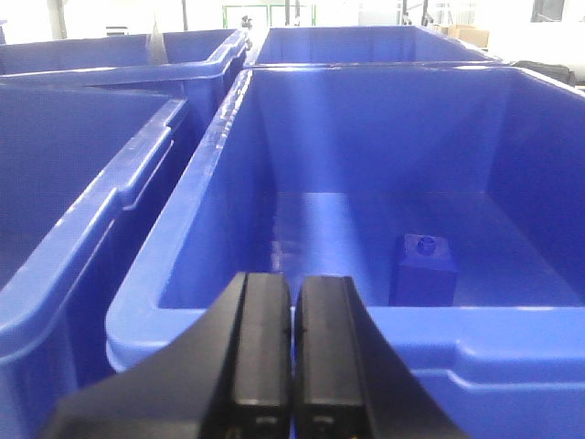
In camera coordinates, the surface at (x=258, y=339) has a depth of 0.090 m.
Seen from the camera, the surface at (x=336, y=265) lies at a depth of 0.460 m.
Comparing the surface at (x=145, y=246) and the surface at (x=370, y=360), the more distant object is the surface at (x=145, y=246).
